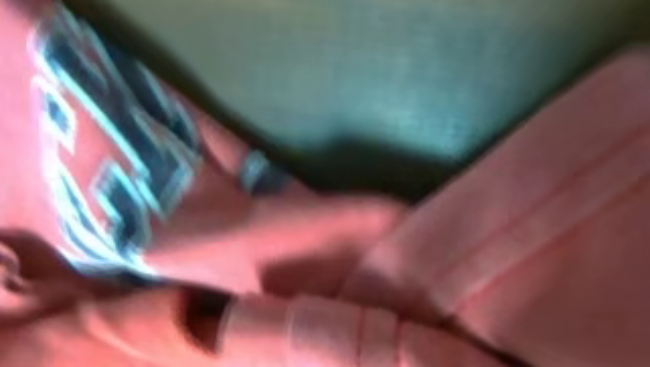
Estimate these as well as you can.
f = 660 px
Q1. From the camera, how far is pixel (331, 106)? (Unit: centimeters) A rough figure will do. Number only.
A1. 14

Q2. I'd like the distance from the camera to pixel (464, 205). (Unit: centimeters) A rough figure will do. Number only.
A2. 12

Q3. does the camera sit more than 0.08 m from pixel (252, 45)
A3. yep

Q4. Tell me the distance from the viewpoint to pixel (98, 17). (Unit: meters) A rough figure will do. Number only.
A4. 0.16

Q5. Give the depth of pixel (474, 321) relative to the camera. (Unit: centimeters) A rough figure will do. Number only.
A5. 12

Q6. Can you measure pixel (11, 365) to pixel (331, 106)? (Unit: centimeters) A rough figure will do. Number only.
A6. 11

